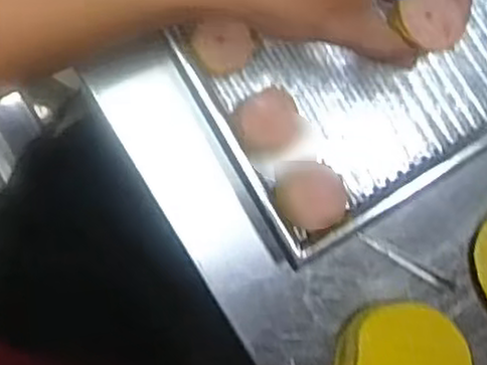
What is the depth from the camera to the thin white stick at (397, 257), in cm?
45.0
